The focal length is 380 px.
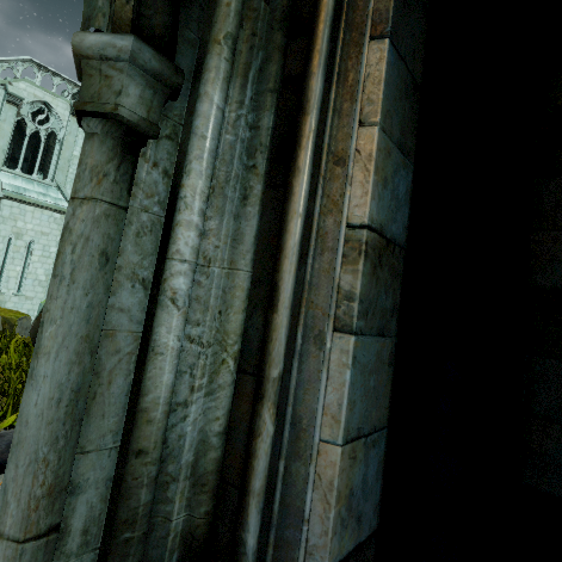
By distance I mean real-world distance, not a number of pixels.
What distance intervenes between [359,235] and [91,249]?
28.7 inches

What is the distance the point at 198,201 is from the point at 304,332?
48 centimetres

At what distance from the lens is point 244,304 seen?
1.09m

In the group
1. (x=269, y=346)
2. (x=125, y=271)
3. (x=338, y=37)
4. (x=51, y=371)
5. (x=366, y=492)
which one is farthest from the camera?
(x=366, y=492)

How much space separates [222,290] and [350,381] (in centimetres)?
45

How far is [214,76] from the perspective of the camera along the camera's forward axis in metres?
1.02

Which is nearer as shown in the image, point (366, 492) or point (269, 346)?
point (269, 346)

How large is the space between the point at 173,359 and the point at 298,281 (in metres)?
0.41

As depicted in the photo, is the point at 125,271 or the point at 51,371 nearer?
the point at 51,371

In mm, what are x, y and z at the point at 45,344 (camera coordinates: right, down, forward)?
(-543, 143, 911)

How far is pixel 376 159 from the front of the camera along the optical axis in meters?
1.16

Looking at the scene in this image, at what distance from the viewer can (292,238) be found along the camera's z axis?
1.09 metres

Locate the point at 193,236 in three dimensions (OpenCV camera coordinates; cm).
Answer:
(-23, -12, 101)

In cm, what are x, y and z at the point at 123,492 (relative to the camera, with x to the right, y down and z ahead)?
(-37, 50, 96)

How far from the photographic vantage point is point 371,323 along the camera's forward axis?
1204mm

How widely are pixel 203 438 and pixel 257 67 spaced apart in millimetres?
1078

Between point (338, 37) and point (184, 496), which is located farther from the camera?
point (338, 37)

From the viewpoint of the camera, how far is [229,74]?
105cm

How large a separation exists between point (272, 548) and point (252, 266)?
75 centimetres

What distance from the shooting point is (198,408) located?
1.05m

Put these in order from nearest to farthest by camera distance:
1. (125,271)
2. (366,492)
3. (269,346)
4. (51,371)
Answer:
(51,371) → (125,271) → (269,346) → (366,492)

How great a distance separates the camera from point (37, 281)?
71.3 feet

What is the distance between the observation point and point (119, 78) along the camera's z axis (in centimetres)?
91
